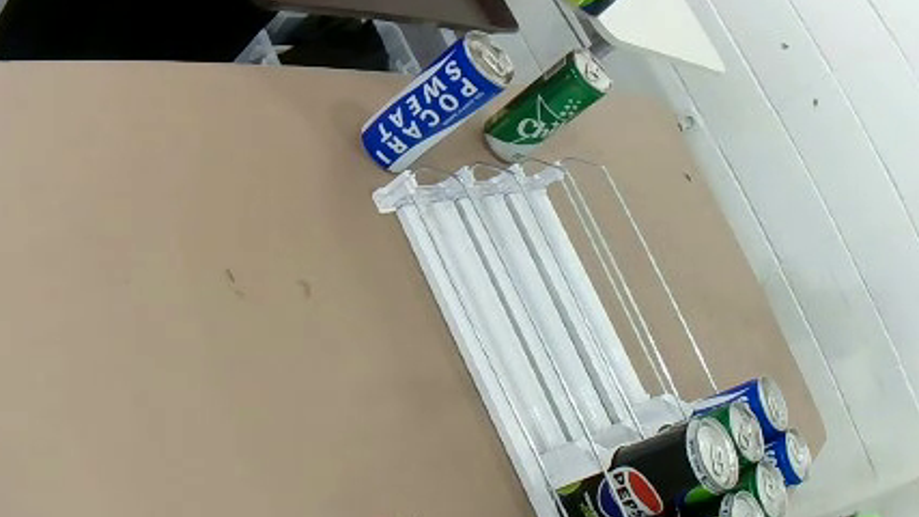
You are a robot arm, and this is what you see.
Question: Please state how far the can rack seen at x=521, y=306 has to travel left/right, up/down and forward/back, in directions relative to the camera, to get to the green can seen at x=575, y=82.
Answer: Right 0.049 m, up 0.201 m and forward 0.012 m.

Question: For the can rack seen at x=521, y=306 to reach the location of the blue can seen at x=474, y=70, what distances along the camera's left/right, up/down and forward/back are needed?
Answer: Left 0.037 m, up 0.173 m and back 0.120 m.

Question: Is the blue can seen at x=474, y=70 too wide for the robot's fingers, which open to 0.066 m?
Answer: No.

